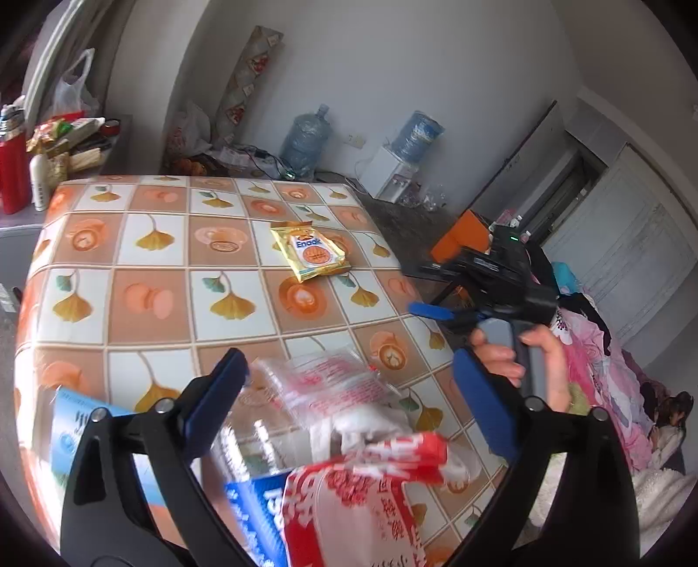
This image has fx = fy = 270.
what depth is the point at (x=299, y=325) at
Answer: 31.8 cm, roughly.
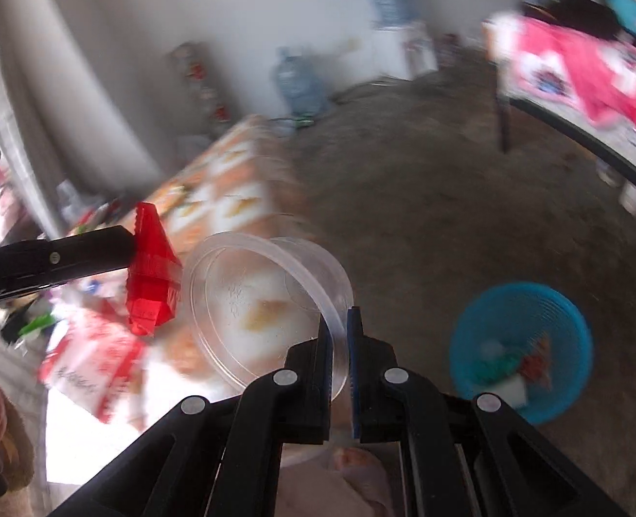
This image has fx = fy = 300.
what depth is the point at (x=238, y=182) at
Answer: 48.6 cm, roughly.
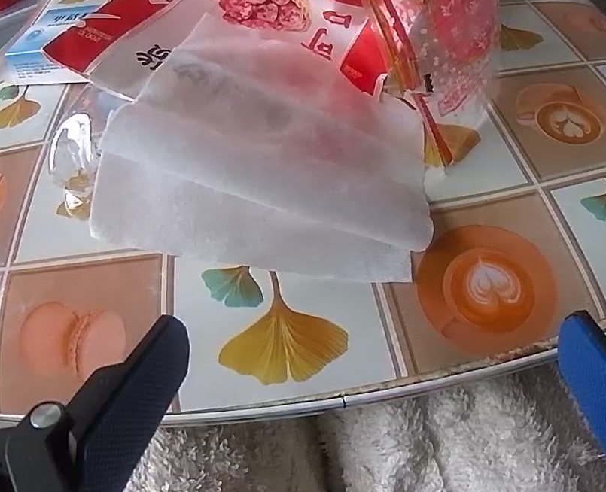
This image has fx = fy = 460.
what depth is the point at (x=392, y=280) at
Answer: 20.9 cm, roughly.
